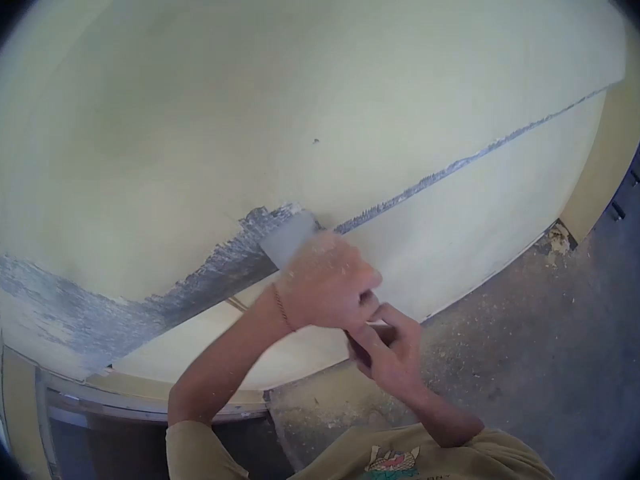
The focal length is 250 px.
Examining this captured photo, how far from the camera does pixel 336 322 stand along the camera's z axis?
22.6 centimetres

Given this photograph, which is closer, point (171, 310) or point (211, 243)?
point (211, 243)

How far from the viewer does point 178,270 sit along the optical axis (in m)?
0.257

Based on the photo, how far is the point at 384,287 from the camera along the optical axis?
0.772 meters

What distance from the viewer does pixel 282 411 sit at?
1.364 meters

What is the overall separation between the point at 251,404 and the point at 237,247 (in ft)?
5.052

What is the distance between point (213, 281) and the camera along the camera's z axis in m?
0.286

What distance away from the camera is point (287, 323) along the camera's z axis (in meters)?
0.224

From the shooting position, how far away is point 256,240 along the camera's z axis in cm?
26.1

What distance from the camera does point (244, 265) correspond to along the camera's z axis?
28.6 centimetres

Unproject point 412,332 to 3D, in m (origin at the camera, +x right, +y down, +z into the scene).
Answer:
(0.100, 0.100, 0.241)

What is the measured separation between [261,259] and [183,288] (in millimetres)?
112

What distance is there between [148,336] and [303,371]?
3.747 ft

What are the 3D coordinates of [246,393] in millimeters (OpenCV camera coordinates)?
(-442, 902, 1207)

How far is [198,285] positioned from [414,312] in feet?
3.617

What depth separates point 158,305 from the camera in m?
0.286

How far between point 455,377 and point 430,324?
1.214 feet

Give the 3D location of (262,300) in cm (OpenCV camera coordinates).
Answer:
(-5.5, 5.8, 22.9)

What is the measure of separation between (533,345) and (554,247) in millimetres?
690
